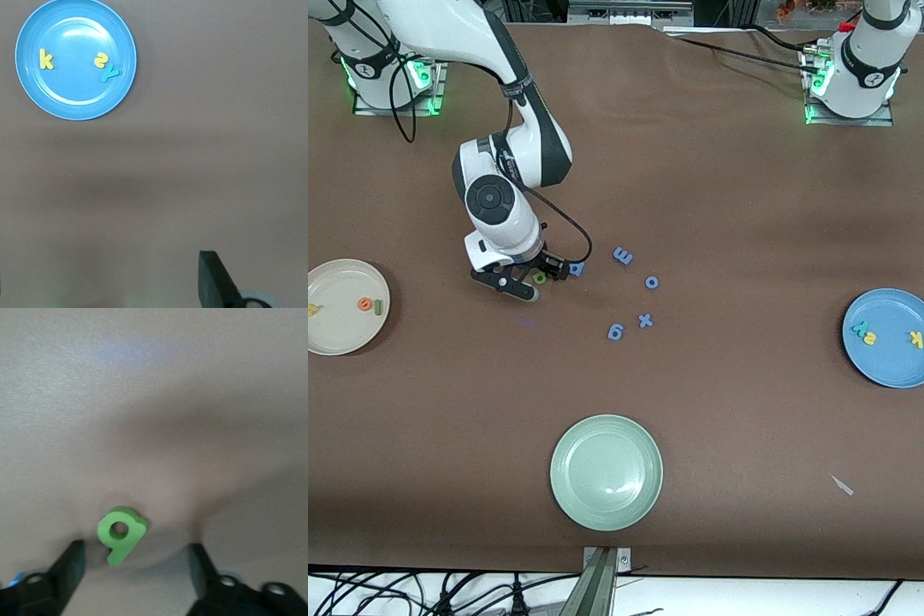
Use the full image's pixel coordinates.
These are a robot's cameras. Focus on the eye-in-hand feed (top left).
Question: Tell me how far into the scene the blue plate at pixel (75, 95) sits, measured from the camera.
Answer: Approximately 57.8 cm.

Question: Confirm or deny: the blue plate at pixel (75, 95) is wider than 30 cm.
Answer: No.

